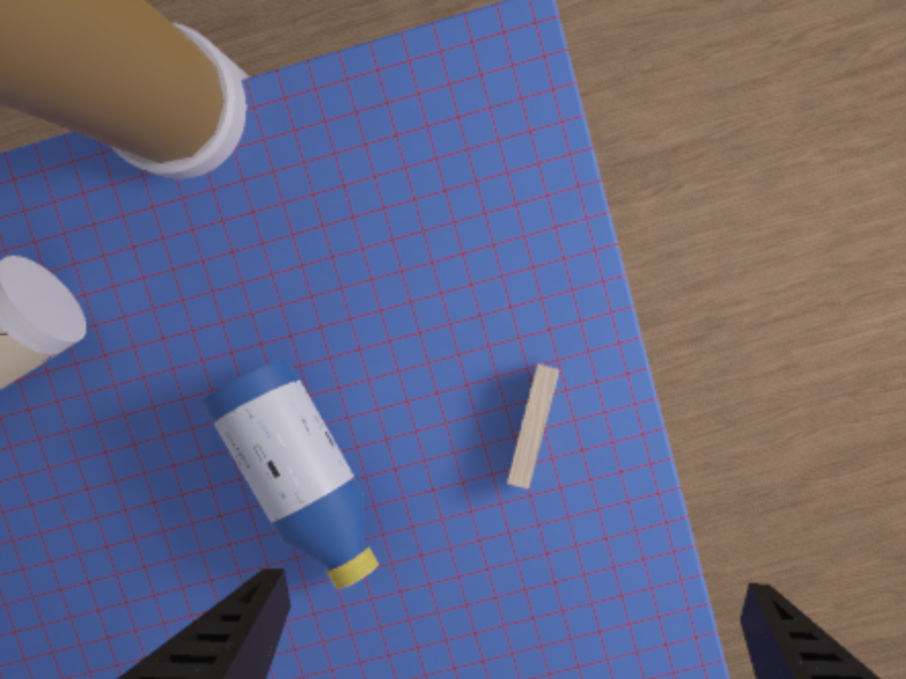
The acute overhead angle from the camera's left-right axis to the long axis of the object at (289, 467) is 62 degrees.
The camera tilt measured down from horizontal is 83 degrees.
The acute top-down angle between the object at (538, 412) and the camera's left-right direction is 76 degrees.
